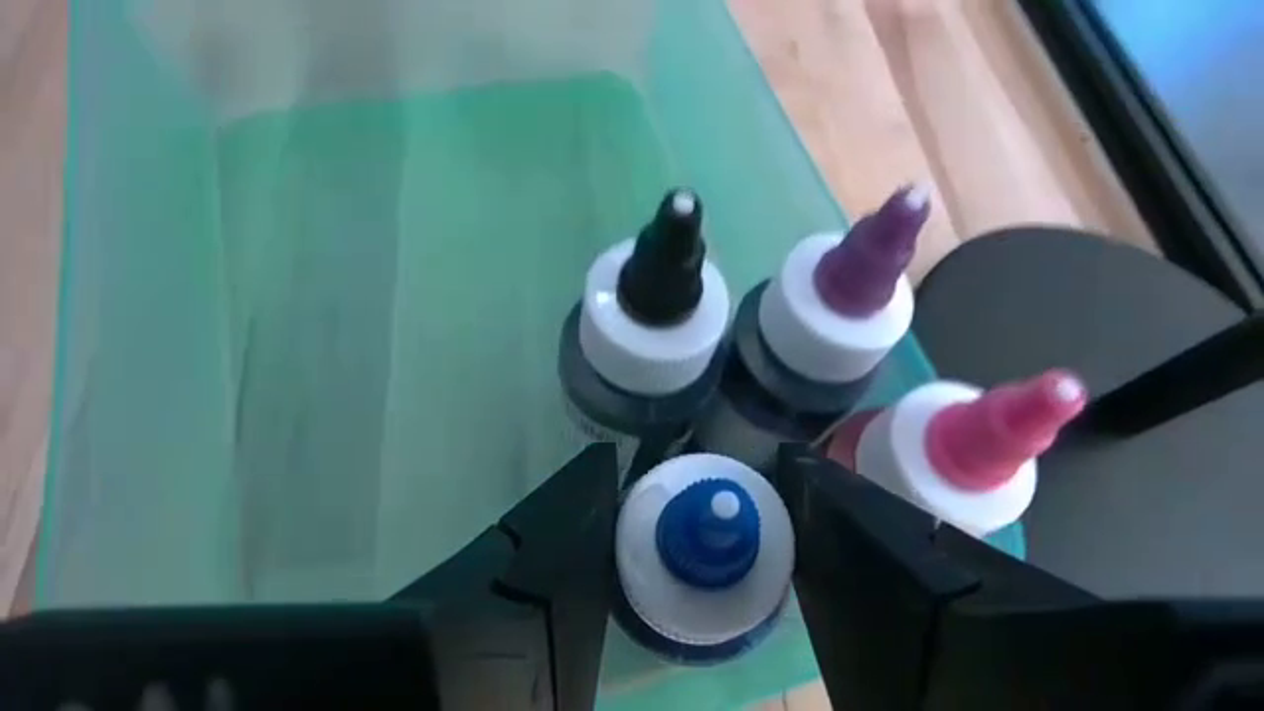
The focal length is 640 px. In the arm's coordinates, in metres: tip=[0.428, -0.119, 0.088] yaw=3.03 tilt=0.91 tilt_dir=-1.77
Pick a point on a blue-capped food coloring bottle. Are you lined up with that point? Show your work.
Blue-capped food coloring bottle: pixel (704, 542)
Going straight down, the gripper lands at: (642, 583)
Offset right in the picture ≈ -0.005 m (as if seen from straight overhead; perspective puts the point's pixel right of the landing spot)
Offset up in the picture ≈ -0.019 m (as if seen from straight overhead; perspective puts the point's pixel above the landing spot)
Picture right, in the arm's axes = (cos(yaw), sin(yaw)) = (cos(3.03), sin(3.03)) = (-0.994, 0.111)
Picture up, in the arm's axes = (-sin(yaw), cos(yaw)) = (-0.111, -0.994)
Move = offset right × picture right + offset up × picture up = -0.005 × (-0.994, 0.111) + (-0.019) × (-0.111, -0.994) = (0.007, 0.018) m
New position = tip + move = (0.428, -0.119) + (0.007, 0.018) = (0.435, -0.101) m
Distance to move = √(0.007² + 0.018²) = 0.019 m
Lined up (within 0.02 m)? 0.019 < 0.02, so yes
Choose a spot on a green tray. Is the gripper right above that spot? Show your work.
Green tray: pixel (297, 297)
Going straight down, the gripper lands at: (642, 583)
Offset right in the picture ≈ -0.117 m
Offset up in the picture ≈ 0.086 m
Picture right, in the arm's axes = (cos(yaw), sin(yaw)) = (cos(3.03), sin(3.03)) = (-0.994, 0.111)
Picture up, in the arm's axes = (-sin(yaw), cos(yaw)) = (-0.111, -0.994)
Move = offset right × picture right + offset up × picture up = -0.117 × (-0.994, 0.111) + 0.086 × (-0.111, -0.994) = (0.107, -0.098) m
New position = tip + move = (0.428, -0.119) + (0.107, -0.098) = (0.535, -0.217) m
Distance to move = √(0.107² + (-0.098)²) = 0.145 m
Lined up (within 0.02 m)? 0.145 ≥ 0.02, so no
